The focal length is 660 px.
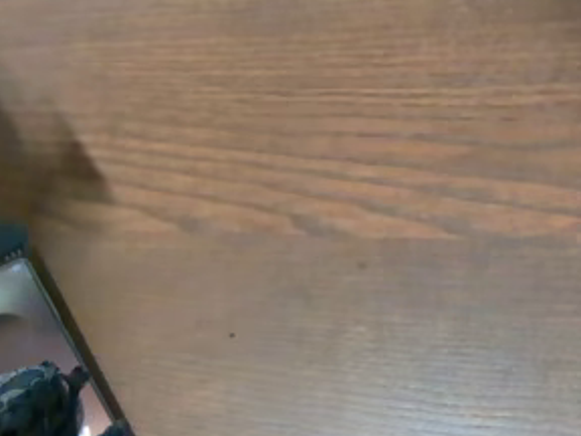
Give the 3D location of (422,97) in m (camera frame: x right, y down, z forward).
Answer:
(0.080, -0.072, 0.385)

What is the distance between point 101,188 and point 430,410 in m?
0.267

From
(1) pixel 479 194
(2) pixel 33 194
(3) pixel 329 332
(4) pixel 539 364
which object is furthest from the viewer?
(2) pixel 33 194

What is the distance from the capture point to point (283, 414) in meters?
0.389

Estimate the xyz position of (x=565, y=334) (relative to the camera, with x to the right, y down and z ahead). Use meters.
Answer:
(0.143, 0.061, 0.330)

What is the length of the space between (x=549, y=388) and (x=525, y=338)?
2.8cm

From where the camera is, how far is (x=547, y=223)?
34.2 centimetres

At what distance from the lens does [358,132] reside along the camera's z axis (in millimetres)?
399

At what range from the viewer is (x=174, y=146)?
45.4 cm

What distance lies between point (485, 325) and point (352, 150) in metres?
0.130

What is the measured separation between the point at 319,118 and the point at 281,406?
0.570 ft

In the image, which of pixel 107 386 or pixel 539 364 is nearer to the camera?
pixel 539 364

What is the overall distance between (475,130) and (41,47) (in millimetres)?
344

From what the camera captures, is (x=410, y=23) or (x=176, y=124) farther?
(x=176, y=124)

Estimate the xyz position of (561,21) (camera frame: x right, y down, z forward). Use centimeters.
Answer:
(15.8, -11.4, 35.7)

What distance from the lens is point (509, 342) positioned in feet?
1.122

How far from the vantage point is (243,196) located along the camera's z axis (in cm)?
42.5

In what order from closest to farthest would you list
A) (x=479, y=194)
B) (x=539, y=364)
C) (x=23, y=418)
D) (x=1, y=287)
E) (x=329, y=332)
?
(x=23, y=418)
(x=539, y=364)
(x=479, y=194)
(x=329, y=332)
(x=1, y=287)

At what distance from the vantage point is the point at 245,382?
0.403 m

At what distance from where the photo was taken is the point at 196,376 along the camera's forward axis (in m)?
0.417

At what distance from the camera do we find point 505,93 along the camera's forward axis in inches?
14.32

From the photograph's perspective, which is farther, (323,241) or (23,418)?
(323,241)

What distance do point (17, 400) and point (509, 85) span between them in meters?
0.332
